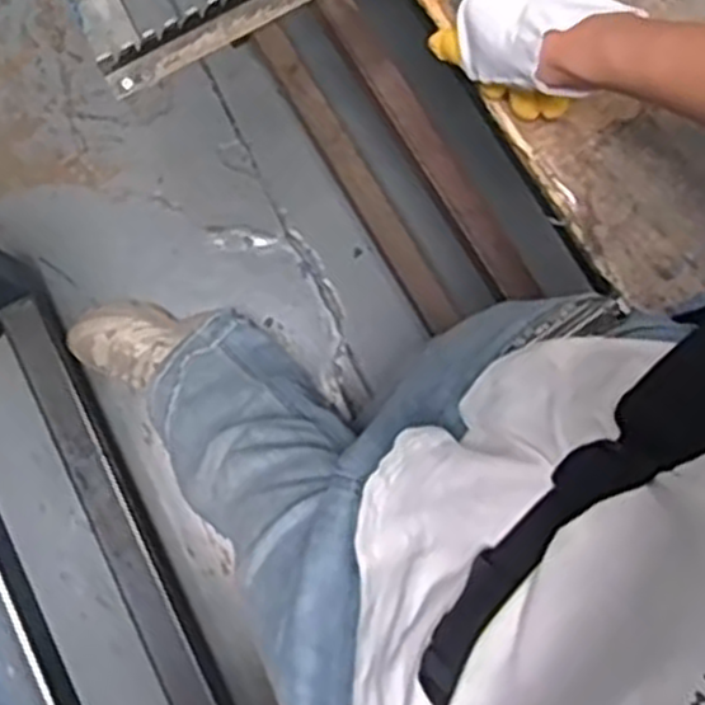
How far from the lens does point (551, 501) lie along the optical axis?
0.401 metres

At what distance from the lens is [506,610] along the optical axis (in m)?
0.372

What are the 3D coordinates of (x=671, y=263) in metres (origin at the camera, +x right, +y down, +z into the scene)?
(0.193, -0.058, 0.609)

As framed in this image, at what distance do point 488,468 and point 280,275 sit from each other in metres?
0.934

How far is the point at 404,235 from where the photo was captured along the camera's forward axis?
3.914 ft

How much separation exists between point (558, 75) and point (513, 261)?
37.0 cm

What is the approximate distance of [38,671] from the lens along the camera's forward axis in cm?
64.9

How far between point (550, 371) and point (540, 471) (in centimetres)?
6.6

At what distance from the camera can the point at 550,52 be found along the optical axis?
1.652 ft

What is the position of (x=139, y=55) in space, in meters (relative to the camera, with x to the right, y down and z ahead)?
(-0.132, -0.185, 0.579)

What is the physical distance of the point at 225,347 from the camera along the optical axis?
1.141m

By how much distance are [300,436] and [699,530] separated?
57.5 cm

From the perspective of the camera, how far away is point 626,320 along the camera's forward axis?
51.7 cm

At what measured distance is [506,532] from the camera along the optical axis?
0.413m

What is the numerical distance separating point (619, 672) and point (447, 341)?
39.6 cm

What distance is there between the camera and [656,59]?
45.8 cm

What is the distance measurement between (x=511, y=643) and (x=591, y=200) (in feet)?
1.069

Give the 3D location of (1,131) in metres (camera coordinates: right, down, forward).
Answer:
(-0.495, -0.314, 1.325)
